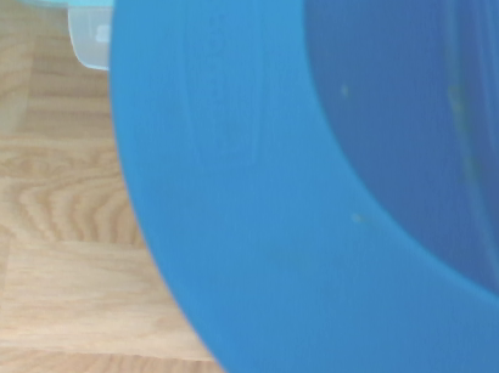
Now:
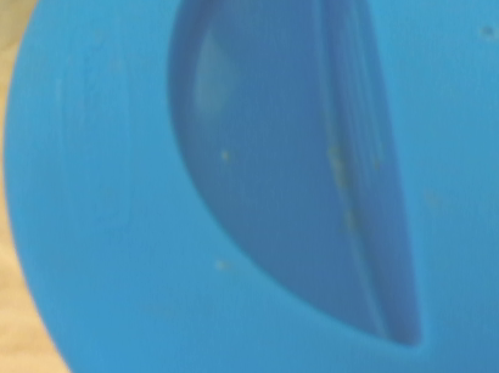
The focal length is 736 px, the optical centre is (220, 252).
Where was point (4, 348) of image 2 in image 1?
out of view
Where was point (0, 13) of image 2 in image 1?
out of view
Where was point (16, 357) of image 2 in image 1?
out of view
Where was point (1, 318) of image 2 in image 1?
out of view
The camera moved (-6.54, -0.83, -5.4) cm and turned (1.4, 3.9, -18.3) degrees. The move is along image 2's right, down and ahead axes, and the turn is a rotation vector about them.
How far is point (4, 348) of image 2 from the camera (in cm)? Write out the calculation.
Match in image 1: out of view, so can't triangulate
Estimated depth ≈ 36.2 cm
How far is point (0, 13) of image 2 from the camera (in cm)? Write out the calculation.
Match in image 1: out of view, so can't triangulate
Estimated depth ≈ 39.6 cm
